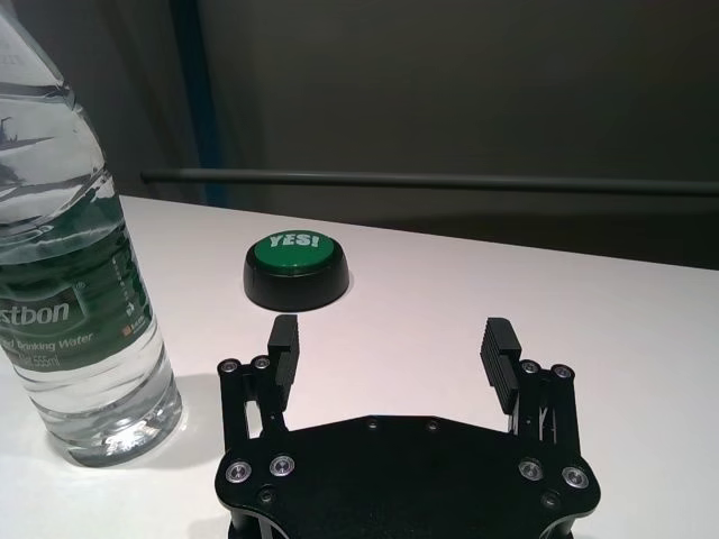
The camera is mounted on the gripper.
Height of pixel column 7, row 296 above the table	11 centimeters
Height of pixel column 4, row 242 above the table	13 centimeters
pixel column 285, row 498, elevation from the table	11 centimeters
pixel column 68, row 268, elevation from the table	11 centimeters
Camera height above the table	20 centimeters
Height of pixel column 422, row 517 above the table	11 centimeters
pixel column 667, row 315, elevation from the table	0 centimeters
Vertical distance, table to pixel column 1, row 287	11 centimeters
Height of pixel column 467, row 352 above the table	0 centimeters
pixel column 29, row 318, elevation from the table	10 centimeters
